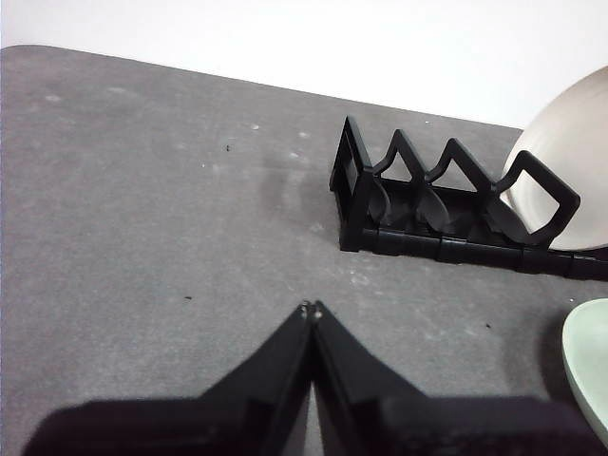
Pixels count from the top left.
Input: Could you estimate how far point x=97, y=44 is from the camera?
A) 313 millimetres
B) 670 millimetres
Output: B) 670 millimetres
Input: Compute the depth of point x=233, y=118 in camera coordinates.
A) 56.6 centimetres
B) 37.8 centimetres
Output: A) 56.6 centimetres
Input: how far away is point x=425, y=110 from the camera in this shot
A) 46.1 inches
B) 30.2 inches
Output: B) 30.2 inches
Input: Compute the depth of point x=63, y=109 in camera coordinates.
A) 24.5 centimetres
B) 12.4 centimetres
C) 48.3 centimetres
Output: C) 48.3 centimetres
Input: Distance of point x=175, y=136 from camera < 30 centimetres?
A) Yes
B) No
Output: B) No
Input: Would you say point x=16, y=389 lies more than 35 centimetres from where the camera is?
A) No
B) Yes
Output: A) No
